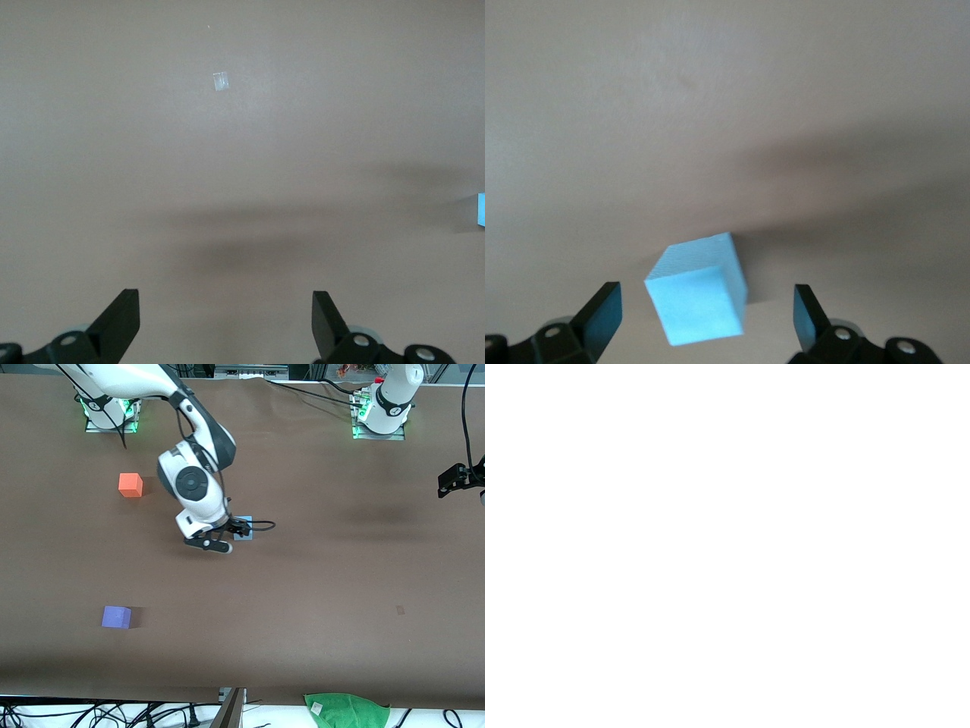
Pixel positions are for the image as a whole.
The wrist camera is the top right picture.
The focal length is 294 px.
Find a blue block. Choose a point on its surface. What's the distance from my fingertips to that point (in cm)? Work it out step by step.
Where the fingertips would meet: at (710, 290), depth ≈ 16.4 cm
Blue block: at (701, 296), depth ≈ 20.7 cm
Ahead = object depth − fingertip depth = 20.7 − 16.4 = 4.3 cm
Right of the fingertips ≈ -0.9 cm
Down from the fingertips ≈ 2.1 cm
Distance = √(ahead² + right² + down²) = √(4.3² + (-0.9)² + 2.1²) = 4.9 cm
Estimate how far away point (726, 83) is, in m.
0.240
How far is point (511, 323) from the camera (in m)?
0.316
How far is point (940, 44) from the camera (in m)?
0.215
